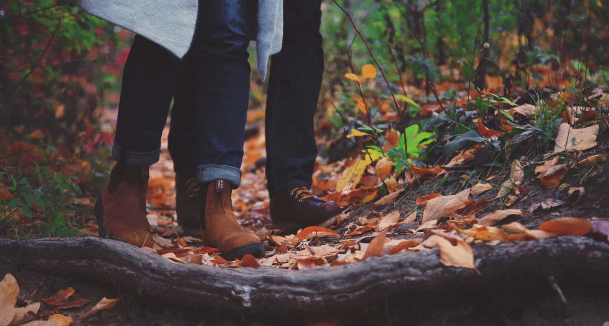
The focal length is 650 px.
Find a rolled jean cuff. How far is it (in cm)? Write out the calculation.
Location: (136, 156)
Edges: (112, 153), (158, 158)
Apparent size = √((158 − 112)² + (158 − 153)²) = 46 px
Physical size ≈ 10.0 cm
Depth = focal length × physical size ÷ apparent size = 650 × 10.0 ÷ 46 = 141.3 cm
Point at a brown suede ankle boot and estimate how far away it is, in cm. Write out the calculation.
Location: (125, 206)
Edges: (123, 162), (126, 242)
Apparent size = √((126 − 123)² + (242 − 162)²) = 80 px
Physical size ≈ 17.2 cm
Depth = focal length × physical size ÷ apparent size = 650 × 17.2 ÷ 80 = 139.8 cm
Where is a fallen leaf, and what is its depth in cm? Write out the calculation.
Location: (315, 233)
Edges: (294, 237), (338, 234)
Apparent size = √((338 − 294)² + (237 − 234)²) = 44 px
Physical size ≈ 10.0 cm
Depth = focal length × physical size ÷ apparent size = 650 × 10.0 ÷ 44 = 147.7 cm
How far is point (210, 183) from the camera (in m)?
1.336
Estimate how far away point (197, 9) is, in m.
1.334
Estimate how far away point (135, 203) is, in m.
1.409
